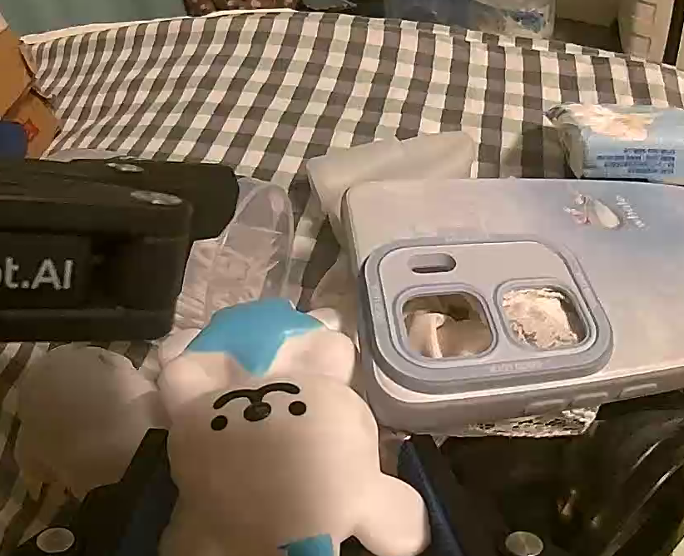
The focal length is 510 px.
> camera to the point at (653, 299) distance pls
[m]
0.112
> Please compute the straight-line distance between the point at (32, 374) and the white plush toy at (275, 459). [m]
0.081
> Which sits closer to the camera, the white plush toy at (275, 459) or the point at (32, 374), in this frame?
white plush toy at (275, 459)
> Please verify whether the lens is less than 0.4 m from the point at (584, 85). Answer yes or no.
Yes.
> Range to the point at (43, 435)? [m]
0.117
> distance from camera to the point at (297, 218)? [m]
0.190
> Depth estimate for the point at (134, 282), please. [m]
0.079
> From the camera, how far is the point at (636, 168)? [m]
0.152
